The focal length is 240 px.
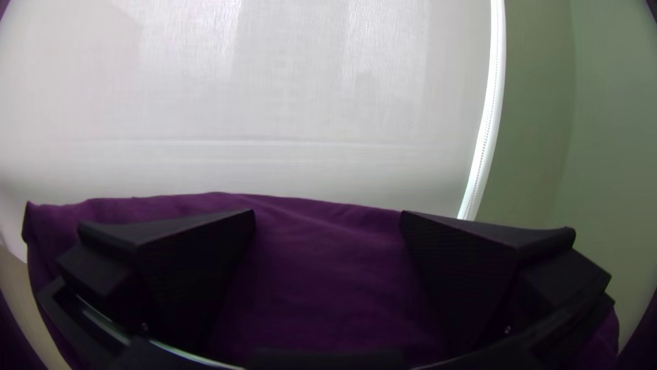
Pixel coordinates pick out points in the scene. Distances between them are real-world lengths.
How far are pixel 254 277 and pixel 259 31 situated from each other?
10.09 inches

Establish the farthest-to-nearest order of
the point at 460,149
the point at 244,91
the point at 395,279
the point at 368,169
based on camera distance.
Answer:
the point at 460,149 > the point at 368,169 > the point at 244,91 > the point at 395,279

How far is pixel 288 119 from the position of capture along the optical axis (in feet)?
0.939

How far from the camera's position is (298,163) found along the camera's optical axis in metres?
0.308

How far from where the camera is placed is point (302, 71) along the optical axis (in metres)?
0.273

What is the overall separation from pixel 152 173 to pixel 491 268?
33.5cm

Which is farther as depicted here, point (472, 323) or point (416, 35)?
point (416, 35)

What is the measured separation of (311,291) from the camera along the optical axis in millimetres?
79

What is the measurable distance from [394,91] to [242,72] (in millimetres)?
209

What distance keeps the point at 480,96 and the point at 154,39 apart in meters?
0.549

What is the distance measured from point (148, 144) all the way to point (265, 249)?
24.6 cm

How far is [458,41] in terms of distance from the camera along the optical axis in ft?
1.101

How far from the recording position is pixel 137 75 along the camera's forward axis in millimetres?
201

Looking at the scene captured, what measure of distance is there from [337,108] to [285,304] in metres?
0.259

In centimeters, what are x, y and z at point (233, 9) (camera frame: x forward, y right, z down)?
(21.9, -11.3, -17.2)

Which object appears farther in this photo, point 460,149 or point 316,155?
point 460,149

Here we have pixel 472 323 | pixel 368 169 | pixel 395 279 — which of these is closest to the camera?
pixel 472 323

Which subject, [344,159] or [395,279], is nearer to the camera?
[395,279]

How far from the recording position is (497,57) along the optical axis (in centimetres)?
36.3

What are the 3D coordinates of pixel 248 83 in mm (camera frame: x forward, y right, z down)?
(257, -95, -86)

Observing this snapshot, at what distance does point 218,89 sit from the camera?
0.806ft

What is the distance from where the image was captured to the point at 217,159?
0.269 m

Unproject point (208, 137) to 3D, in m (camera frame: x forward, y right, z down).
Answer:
(0.258, -0.146, -0.024)
